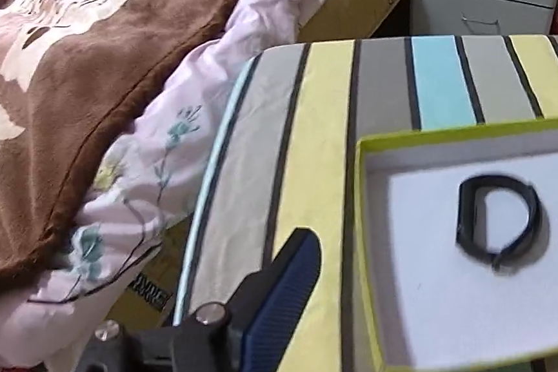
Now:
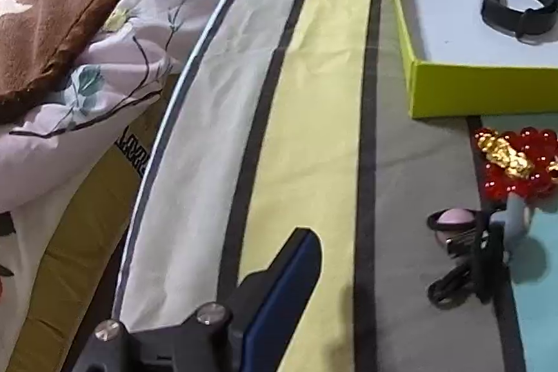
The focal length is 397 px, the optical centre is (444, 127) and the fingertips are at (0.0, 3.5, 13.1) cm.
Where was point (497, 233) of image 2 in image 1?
out of view
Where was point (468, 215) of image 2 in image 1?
out of view
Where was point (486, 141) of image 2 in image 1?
out of view
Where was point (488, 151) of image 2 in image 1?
out of view
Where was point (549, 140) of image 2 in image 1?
out of view
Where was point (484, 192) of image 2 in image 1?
out of view
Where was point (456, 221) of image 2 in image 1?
out of view
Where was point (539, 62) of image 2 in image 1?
[514, 301]
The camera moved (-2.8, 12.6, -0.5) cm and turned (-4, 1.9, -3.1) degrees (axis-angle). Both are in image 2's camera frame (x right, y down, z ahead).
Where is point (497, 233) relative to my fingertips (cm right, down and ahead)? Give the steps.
Match in image 1: out of view, so can't triangulate
Depth by eye: about 13.2 cm
Right of the camera = (x - centre x) * depth / focal length = (497 - 444) * 13.2 / 397 = 1.8 cm
Down from the camera = (y - centre y) * depth / focal length = (233 - 127) * 13.2 / 397 = 3.5 cm
Offset = (right, down, depth) - fingertips = (1.8, 3.5, 13.2) - (0.0, 3.5, 13.1) = (1.8, 0.0, 0.1) cm
Is that point where the fingertips would close? yes
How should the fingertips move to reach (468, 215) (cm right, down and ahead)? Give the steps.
Match in image 1: out of view, so can't triangulate
Depth by eye: about 14.4 cm
Right of the camera = (x - centre x) * depth / focal length = (468 - 444) * 14.4 / 397 = 0.9 cm
Down from the camera = (y - centre y) * depth / focal length = (215 - 127) * 14.4 / 397 = 3.2 cm
Offset = (right, down, depth) - fingertips = (0.9, 3.2, 14.4) - (0.0, 3.5, 13.1) = (0.9, -0.3, 1.3) cm
Is that point where the fingertips would close? maybe
